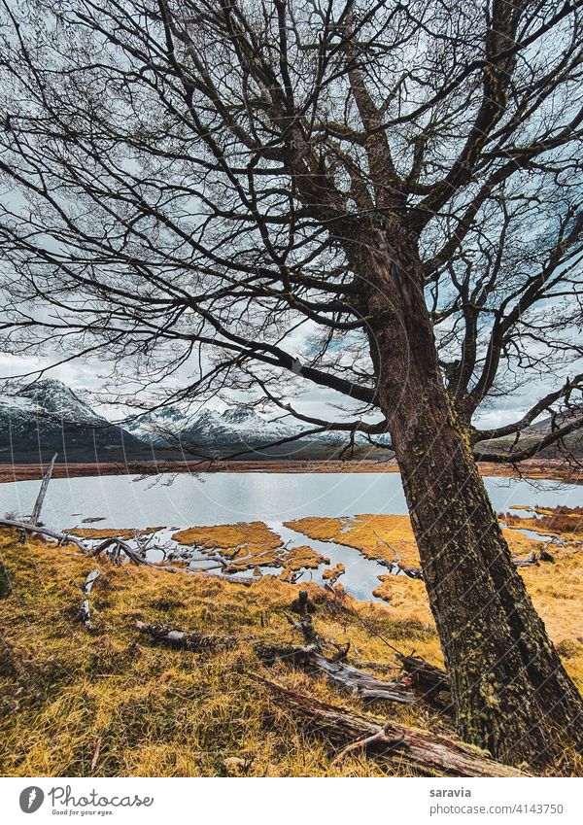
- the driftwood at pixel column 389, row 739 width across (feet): 0.7
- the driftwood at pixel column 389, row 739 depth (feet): 6.4
